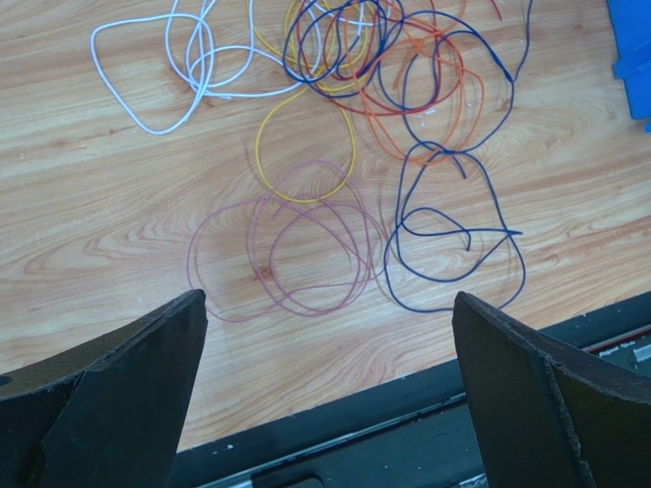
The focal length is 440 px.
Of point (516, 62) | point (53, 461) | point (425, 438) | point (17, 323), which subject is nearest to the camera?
point (53, 461)

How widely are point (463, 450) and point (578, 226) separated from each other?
227 mm

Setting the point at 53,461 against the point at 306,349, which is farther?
the point at 306,349

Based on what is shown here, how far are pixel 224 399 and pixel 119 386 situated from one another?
27.4 centimetres

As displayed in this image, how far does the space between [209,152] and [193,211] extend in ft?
0.158

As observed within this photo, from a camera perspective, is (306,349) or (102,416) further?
(306,349)

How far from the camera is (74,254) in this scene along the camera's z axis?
0.330 metres

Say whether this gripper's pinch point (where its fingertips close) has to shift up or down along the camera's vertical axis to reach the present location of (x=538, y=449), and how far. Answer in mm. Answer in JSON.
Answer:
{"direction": "down", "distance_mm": 21}

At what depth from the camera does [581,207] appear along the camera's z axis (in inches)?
15.87

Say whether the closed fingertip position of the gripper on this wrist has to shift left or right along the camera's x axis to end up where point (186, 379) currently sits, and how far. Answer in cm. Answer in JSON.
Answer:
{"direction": "left", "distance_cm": 4.2}

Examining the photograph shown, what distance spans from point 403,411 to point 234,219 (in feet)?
0.705

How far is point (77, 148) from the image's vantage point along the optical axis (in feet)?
1.095

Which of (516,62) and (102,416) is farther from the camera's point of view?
(516,62)

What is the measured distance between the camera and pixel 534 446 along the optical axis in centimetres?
8.8

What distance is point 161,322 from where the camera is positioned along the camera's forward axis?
0.111 m

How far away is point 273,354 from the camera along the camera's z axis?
35.1 centimetres

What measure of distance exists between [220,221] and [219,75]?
118 mm

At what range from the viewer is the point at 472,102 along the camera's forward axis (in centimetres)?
38.9

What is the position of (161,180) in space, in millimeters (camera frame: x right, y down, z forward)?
(-128, -49, 343)

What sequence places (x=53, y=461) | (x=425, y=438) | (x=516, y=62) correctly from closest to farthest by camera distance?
(x=53, y=461) < (x=425, y=438) < (x=516, y=62)

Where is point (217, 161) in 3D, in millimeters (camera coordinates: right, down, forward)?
(-86, -65, 350)

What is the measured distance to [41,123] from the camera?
0.330 m

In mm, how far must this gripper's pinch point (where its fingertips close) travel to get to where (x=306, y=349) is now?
217

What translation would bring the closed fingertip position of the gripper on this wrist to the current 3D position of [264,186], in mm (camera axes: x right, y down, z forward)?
(-50, -67, 207)

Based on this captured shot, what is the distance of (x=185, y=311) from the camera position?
12.6 centimetres

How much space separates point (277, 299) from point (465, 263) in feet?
0.541

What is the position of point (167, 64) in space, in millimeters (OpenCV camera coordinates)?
(-125, -142, 347)
